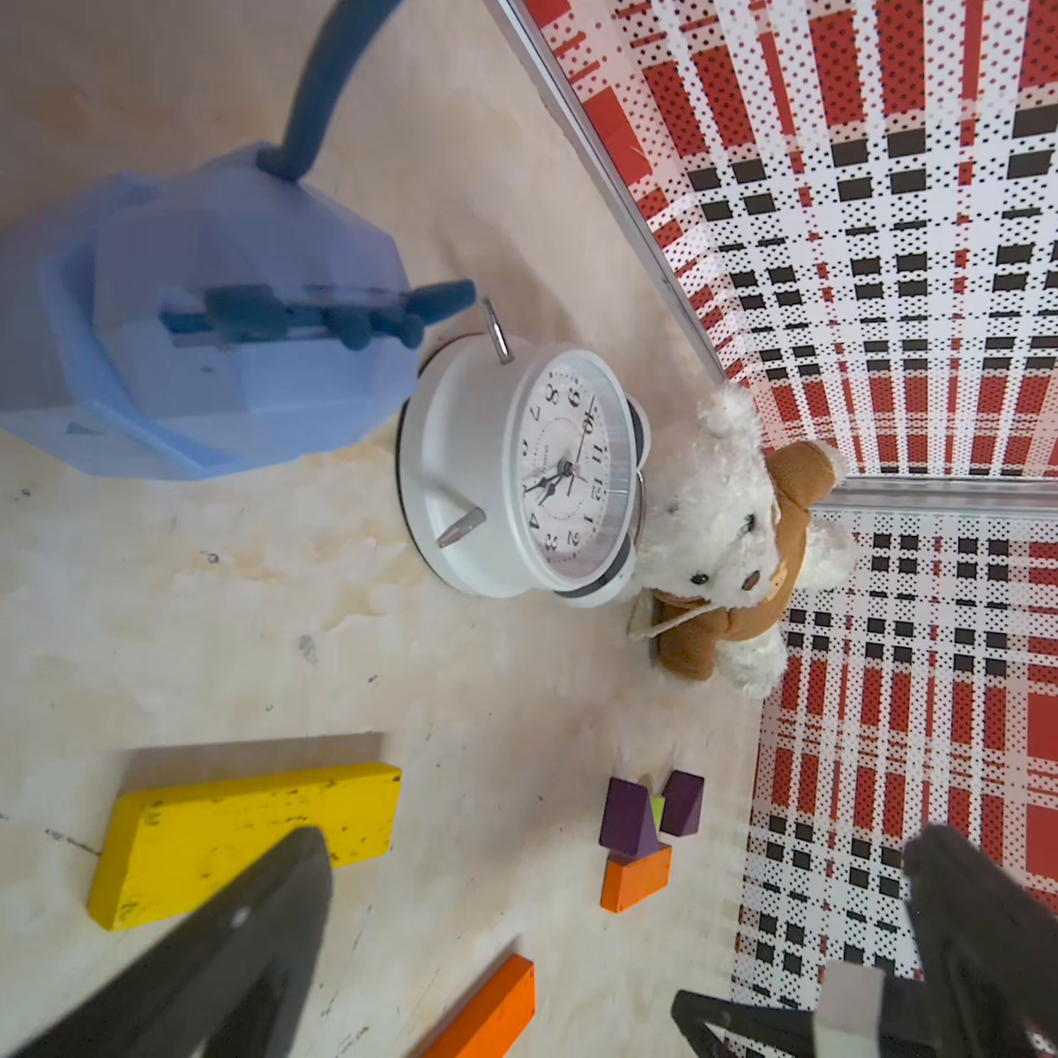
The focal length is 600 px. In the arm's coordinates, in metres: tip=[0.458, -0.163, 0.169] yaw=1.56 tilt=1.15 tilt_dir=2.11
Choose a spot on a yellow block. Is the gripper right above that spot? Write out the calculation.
Yellow block: pixel (187, 835)
Going straight down, the gripper lands at: (134, 728)
Gap right in the picture ≈ 0.008 m
Gap up in the picture ≈ -0.029 m
Picture right, in the arm's axes = (cos(yaw), sin(yaw)) = (cos(1.56), sin(1.56)) = (0.011, 1.000)
Picture up, in the arm's axes = (-sin(yaw), cos(yaw)) = (-1.000, 0.011)
Move = gap right · picture right + gap up · picture up = 0.008 · (0.011, 1.000) + (-0.029) · (-1.000, 0.011) = (0.029, 0.008) m
Target = tip + move = (0.458, -0.163) + (0.029, 0.008) = (0.487, -0.155) m
Length of the move = √(0.029² + 0.008²) = 0.030 m
Lined up (within 0.02 m)? 0.030 ≥ 0.02, so no
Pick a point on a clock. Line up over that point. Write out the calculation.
Clock: pixel (522, 435)
Going straight down, the gripper lands at: (134, 728)
Gap right in the picture ≈ 0.096 m
Gap up in the picture ≈ 0.085 m
Picture right, in the arm's axes = (cos(yaw), sin(yaw)) = (cos(1.56), sin(1.56)) = (0.011, 1.000)
Picture up, in the arm's axes = (-sin(yaw), cos(yaw)) = (-1.000, 0.011)
Move = gap right · picture right + gap up · picture up = 0.096 · (0.011, 1.000) + 0.085 · (-1.000, 0.011) = (-0.084, 0.097) m
Target = tip + move = (0.458, -0.163) + (-0.084, 0.097) = (0.374, -0.066) m
Length of the move = √((-0.084)² + 0.097²) = 0.128 m
Lined up before moving (within 0.02 m)? 0.128 ≥ 0.02, so no
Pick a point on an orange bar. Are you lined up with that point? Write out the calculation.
Orange bar: pixel (634, 879)
Going straight down, the gripper lands at: (134, 728)
Gap right in the picture ≈ 0.299 m
Gap up in the picture ≈ -0.175 m
Picture right, in the arm's axes = (cos(yaw), sin(yaw)) = (cos(1.56), sin(1.56)) = (0.011, 1.000)
Picture up, in the arm's axes = (-sin(yaw), cos(yaw)) = (-1.000, 0.011)
Move = gap right · picture right + gap up · picture up = 0.299 · (0.011, 1.000) + (-0.175) · (-1.000, 0.011) = (0.178, 0.297) m
Target = tip + move = (0.458, -0.163) + (0.178, 0.297) = (0.636, 0.134) m
Length of the move = √(0.178² + 0.297²) = 0.346 m
Lined up (within 0.02 m)? 0.346 ≥ 0.02, so no
